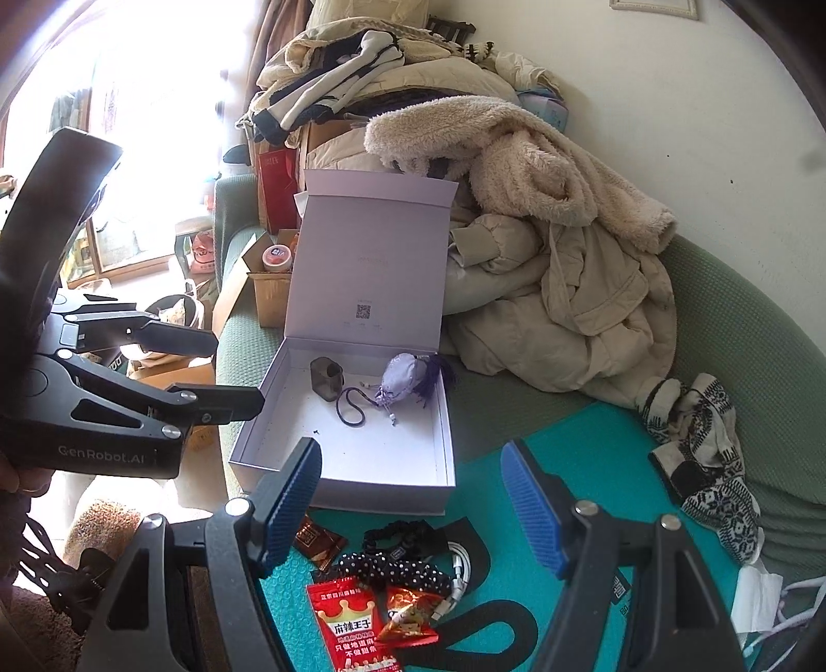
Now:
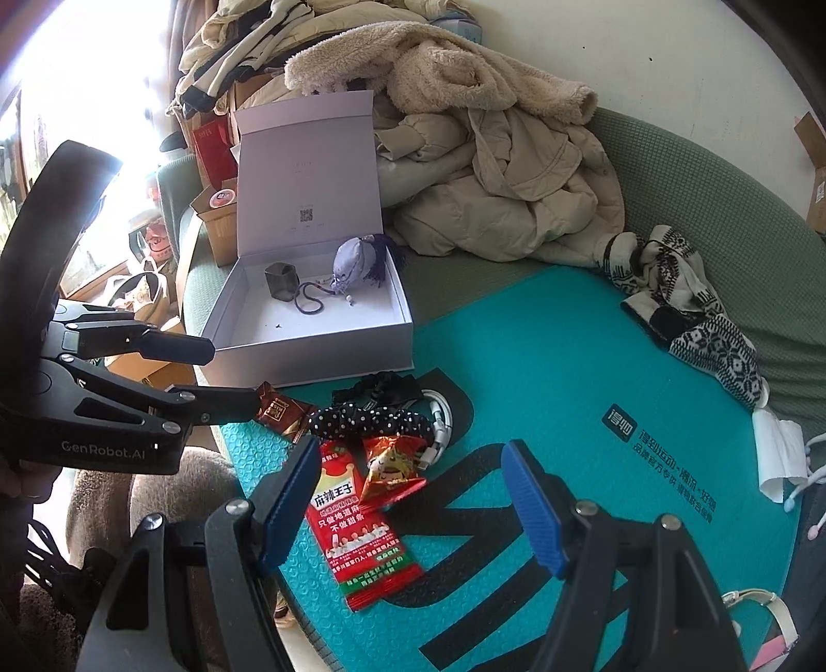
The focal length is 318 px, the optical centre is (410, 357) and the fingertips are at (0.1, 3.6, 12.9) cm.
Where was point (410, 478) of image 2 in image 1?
[424, 631]
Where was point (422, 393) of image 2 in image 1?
[447, 546]
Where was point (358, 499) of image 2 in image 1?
[374, 634]
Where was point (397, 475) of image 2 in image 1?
[413, 626]
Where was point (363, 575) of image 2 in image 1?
out of view
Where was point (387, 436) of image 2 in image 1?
[411, 591]
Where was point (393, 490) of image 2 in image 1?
[408, 638]
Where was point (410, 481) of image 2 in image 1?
[424, 634]
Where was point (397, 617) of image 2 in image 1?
out of view
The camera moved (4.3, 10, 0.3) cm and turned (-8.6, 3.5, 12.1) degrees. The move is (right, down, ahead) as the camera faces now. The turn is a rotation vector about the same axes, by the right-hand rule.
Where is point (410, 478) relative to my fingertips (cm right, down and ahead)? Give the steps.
Match in image 1: (424, 631)
Lens distortion: too large to triangulate
Estimated depth ≈ 22.9 cm
Right of the camera ≈ 0.0 cm
Down from the camera ≈ 9.2 cm
From the fingertips = (right, down, depth) - fingertips = (0.0, 9.2, 22.9) - (0.1, 3.6, 12.9) = (-0.1, 5.6, 10.0) cm
Is that point where the fingertips would close? no
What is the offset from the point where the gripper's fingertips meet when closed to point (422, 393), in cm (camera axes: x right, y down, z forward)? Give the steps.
Match in image 1: (447, 546)
Lens distortion: too large to triangulate
Estimated depth ≈ 29.1 cm
Right of the camera = (x - centre x) * depth / focal length = (422 - 410) * 29.1 / 318 = 1.1 cm
Down from the camera = (y - centre y) * depth / focal length = (393 - 357) * 29.1 / 318 = 3.3 cm
From the fingertips = (right, down, depth) - fingertips = (1.1, 3.3, 29.1) - (0.1, 3.6, 12.9) = (1.0, -0.3, 16.2) cm
Is that point where the fingertips would close? no
